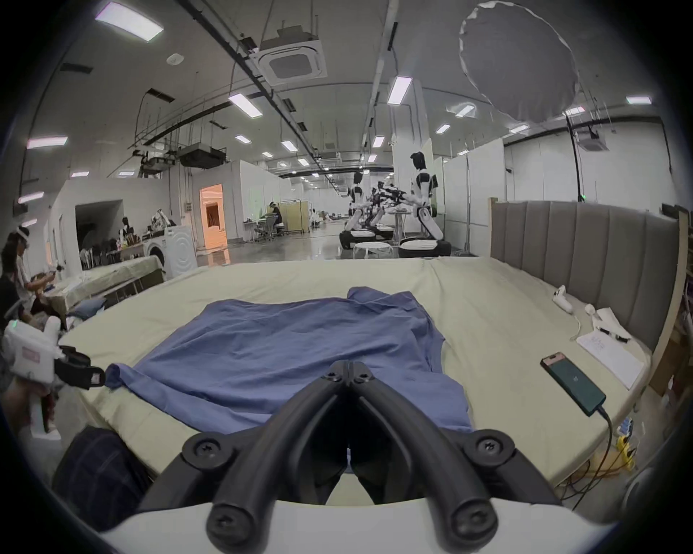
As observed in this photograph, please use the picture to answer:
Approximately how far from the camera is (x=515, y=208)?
80.1cm

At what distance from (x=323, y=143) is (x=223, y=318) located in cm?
947.5

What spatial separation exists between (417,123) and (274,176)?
6085mm

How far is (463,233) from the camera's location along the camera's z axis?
3.309m

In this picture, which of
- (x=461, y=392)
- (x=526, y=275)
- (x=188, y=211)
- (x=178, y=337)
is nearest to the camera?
(x=461, y=392)

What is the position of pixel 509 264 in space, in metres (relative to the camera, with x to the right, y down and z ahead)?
(0.890, -0.073, 0.893)

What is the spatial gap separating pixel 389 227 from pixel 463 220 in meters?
2.326

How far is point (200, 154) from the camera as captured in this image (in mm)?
4825

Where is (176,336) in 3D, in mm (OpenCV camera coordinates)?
(-415, 145, 375)

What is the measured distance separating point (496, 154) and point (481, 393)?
10.231 feet

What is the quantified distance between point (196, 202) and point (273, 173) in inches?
138.72

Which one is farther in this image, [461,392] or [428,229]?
[428,229]

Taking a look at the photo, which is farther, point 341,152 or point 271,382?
point 341,152

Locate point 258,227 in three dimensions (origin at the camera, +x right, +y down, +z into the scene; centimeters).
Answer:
(-320.9, -182.2, 689.9)

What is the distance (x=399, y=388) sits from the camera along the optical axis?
0.844 feet

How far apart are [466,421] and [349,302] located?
15.26 inches

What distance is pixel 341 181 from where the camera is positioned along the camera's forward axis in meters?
7.887

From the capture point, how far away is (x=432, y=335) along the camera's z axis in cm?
39.3

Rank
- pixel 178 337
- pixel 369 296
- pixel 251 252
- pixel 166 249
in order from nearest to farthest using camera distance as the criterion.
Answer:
pixel 178 337 → pixel 369 296 → pixel 166 249 → pixel 251 252

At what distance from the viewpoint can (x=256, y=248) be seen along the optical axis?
560.3 cm

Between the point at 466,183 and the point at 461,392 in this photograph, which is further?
the point at 466,183

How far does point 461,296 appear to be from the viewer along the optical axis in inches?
22.99

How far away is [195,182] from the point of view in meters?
6.166
